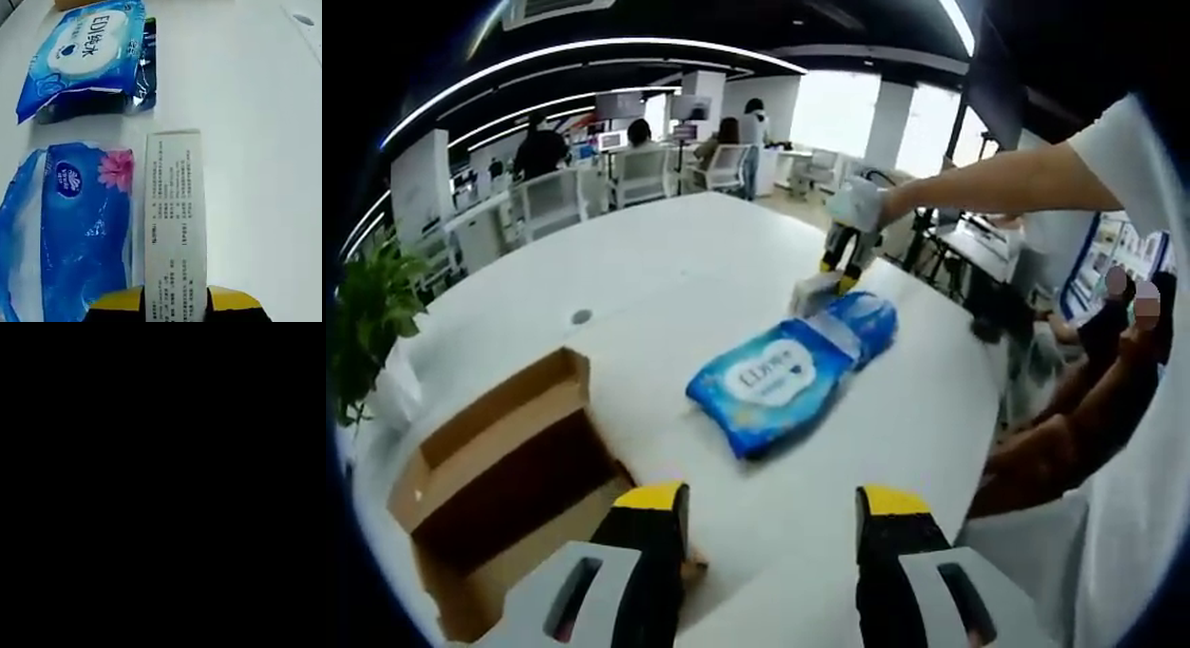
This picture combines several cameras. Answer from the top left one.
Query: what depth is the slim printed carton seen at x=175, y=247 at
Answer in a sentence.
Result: The camera sees the slim printed carton seen at x=175, y=247 at a depth of 8.8 centimeters.
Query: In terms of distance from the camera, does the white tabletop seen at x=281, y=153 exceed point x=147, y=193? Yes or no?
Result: yes
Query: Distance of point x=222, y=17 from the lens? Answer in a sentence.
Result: Point x=222, y=17 sits 26.0 centimeters from the camera.
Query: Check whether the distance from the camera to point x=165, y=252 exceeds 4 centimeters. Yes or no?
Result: yes
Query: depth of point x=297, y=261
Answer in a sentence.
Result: In camera coordinates, point x=297, y=261 has a depth of 13.7 centimeters.
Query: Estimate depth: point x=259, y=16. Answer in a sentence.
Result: From where the picture was taken, point x=259, y=16 is about 26.5 centimeters away.
